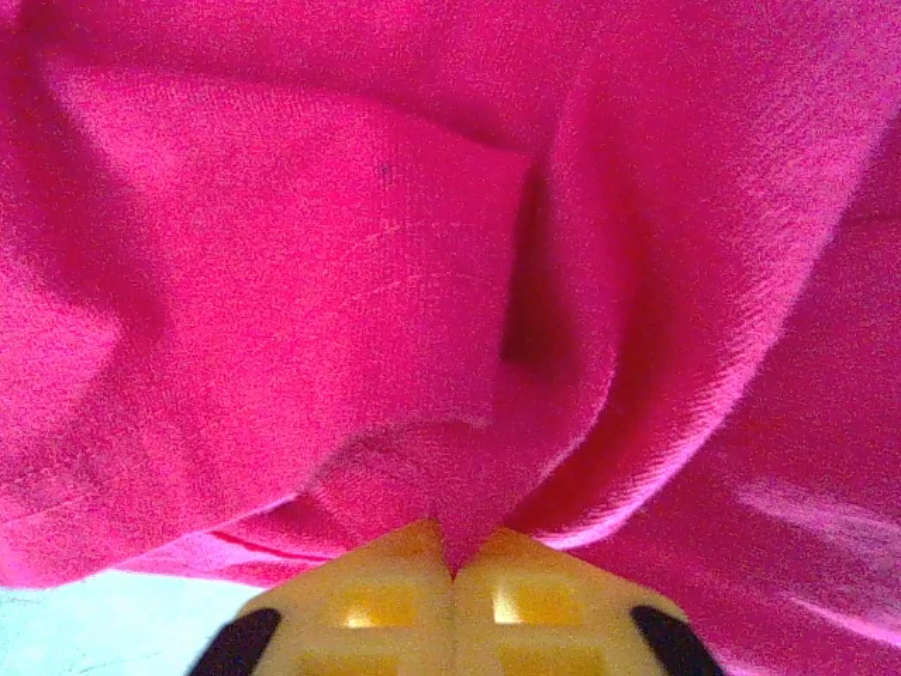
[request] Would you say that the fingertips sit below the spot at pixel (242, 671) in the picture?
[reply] No
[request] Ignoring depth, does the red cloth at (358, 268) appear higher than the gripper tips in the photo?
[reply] Yes
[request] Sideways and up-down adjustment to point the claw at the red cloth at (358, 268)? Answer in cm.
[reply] Left: 1.6 cm and up: 4.3 cm
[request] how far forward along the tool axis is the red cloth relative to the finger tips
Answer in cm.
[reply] About 1.9 cm
